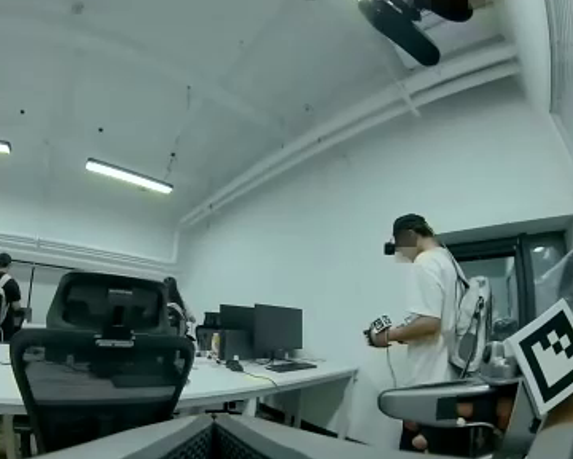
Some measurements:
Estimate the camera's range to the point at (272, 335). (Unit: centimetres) It's roughly 180.5 cm from the lens.
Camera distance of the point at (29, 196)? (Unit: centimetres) Around 257.2 cm.
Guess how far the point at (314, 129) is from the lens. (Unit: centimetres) It's roughly 272.1 cm from the lens.
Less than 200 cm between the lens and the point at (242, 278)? no
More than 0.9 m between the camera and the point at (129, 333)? no
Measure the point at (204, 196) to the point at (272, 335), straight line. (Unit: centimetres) Somewhere around 340.6 cm.
